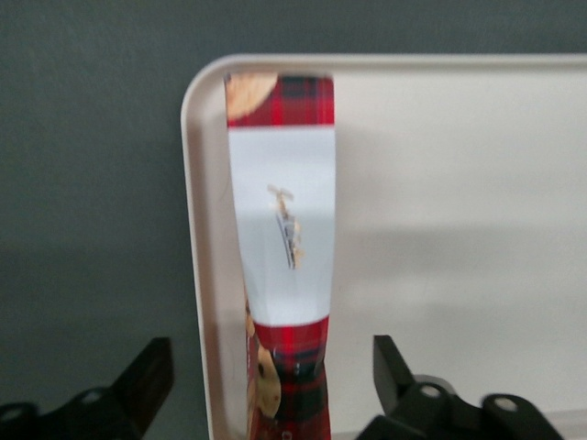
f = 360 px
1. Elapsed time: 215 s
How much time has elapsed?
The elapsed time is 215 s.
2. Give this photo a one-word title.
Package
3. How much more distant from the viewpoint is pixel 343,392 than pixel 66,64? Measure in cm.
6.0cm
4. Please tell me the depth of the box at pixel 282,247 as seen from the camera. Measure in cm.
13.1cm
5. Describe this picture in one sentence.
A long package with red plaid ends and a white middle lies along the left side of an off-white tray on a dark grey-green surface, with black gripper fingers at the bottom of the view.
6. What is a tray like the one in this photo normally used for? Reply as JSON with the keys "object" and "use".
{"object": "tray", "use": "holding or carrying items"}
